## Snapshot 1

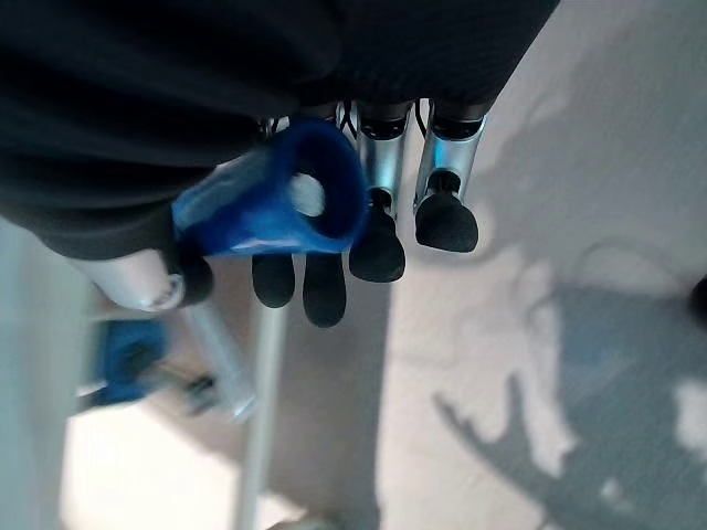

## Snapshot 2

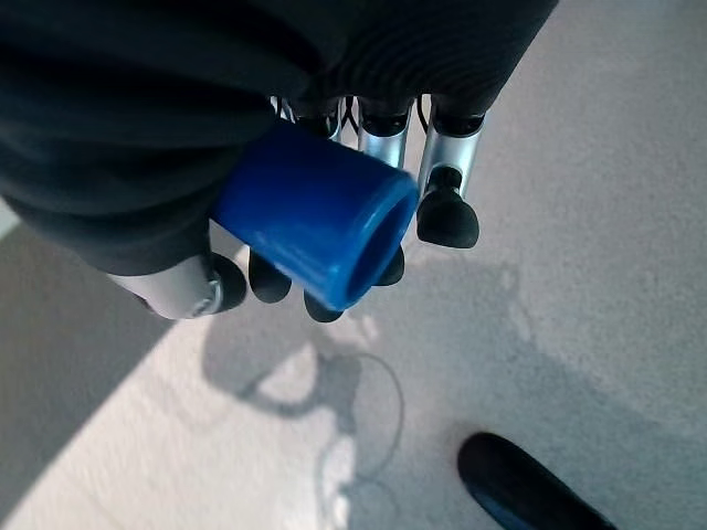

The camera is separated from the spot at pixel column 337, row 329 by 0.418 metres.
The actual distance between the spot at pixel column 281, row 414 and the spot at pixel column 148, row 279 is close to 0.328 metres.
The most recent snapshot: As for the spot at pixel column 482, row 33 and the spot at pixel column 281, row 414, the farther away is the spot at pixel column 281, row 414.
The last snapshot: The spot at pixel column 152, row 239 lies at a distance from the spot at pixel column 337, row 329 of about 0.359 metres.
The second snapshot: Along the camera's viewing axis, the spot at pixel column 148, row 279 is 0.089 metres out.
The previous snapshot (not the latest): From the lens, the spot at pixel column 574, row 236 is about 0.441 metres away.
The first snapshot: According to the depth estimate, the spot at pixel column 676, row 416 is 0.390 metres from the camera.
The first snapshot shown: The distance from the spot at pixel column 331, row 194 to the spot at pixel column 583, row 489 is 0.543 metres.
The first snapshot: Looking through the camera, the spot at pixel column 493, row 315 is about 0.483 metres away.
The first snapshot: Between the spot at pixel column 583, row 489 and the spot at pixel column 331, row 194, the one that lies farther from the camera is the spot at pixel column 583, row 489.
